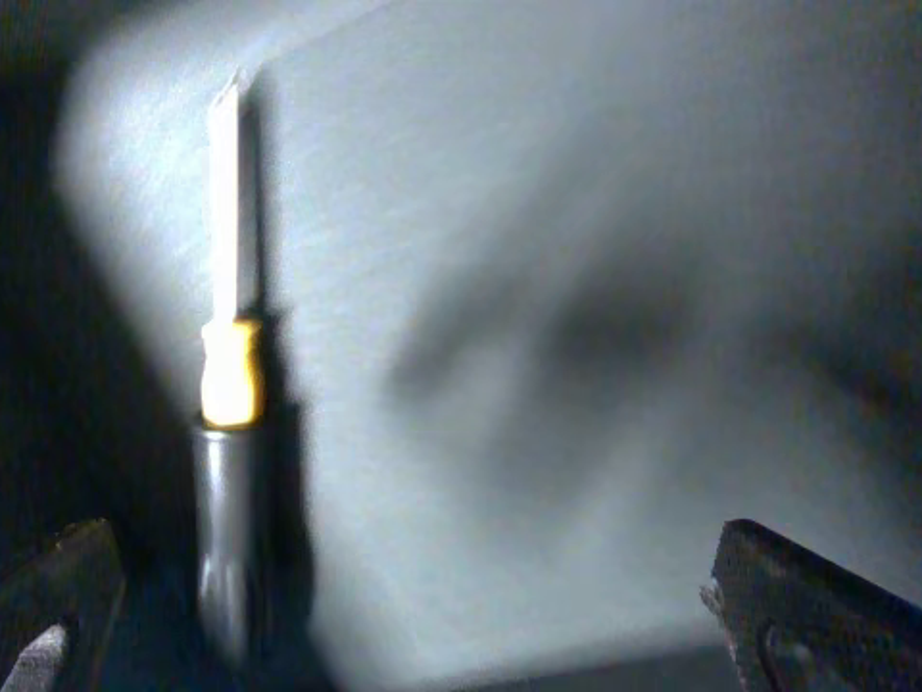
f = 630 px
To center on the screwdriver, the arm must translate left.
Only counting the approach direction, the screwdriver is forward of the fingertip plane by 5.7 cm.
